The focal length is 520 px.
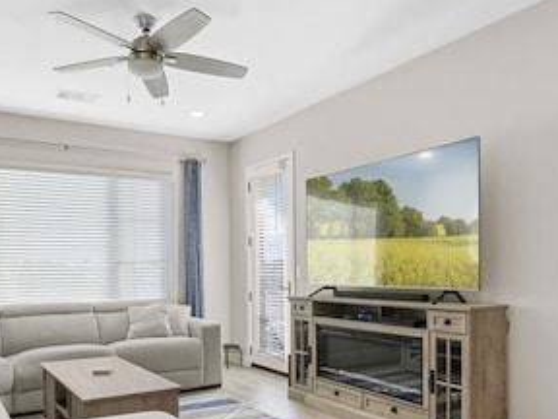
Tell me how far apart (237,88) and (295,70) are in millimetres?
580

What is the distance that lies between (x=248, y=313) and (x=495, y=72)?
11.5 feet

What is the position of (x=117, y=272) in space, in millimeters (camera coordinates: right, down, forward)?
(-1784, 702, 5459)

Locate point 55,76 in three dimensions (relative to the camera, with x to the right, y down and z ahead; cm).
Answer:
(-180, -104, 411)

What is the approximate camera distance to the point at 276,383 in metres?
4.91

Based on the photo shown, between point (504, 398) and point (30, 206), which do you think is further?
point (30, 206)

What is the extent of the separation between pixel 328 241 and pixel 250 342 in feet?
6.52

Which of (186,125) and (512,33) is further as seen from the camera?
(186,125)

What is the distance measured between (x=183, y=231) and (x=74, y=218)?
1205 millimetres

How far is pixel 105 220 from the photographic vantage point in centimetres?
545

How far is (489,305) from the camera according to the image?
3259 millimetres

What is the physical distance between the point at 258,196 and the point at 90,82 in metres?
2.28

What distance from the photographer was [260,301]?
18.8 ft

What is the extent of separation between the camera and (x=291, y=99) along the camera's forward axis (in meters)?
4.95

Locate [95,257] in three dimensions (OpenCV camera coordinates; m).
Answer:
(-1.98, 0.52, 5.34)

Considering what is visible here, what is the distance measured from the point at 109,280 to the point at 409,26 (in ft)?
12.3

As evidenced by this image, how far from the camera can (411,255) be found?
362 centimetres

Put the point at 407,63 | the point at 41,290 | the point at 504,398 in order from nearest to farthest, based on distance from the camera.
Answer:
the point at 504,398, the point at 407,63, the point at 41,290

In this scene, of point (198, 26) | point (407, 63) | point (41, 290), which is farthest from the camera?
point (41, 290)

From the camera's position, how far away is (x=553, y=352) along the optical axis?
3.07 metres

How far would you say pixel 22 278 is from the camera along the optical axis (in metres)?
4.89

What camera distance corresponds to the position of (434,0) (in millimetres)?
3243

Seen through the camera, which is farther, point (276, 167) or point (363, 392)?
point (276, 167)
